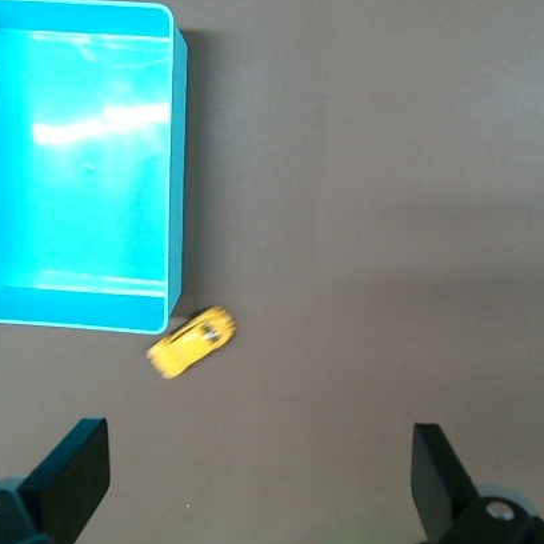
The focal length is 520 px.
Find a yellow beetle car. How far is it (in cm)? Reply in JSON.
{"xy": [211, 328], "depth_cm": 61.4}
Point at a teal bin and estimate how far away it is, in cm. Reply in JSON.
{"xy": [56, 95], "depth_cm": 58.4}
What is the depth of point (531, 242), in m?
0.606
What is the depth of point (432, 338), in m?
0.632
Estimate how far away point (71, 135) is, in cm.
59.3
